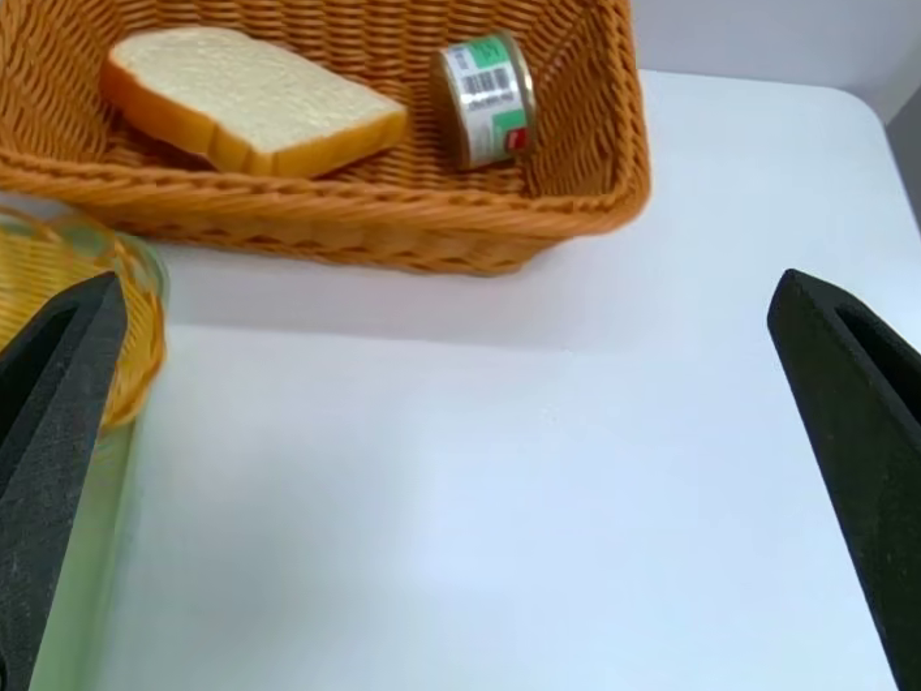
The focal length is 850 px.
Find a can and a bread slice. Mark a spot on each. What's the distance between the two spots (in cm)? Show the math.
Can: pixel (483, 80), depth ≈ 39.9 cm
Bread slice: pixel (211, 86), depth ≈ 39.9 cm
Offset across the image ≈ 12.9 cm
Depth offset = 39.9 − 39.9 = 0.0 cm
Total distance = √(offset across the image² + depth offset²) = √(12.9² + 0.0²) = 12.9 cm
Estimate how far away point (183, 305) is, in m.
0.411
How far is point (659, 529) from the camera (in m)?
0.367
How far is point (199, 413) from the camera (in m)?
0.383
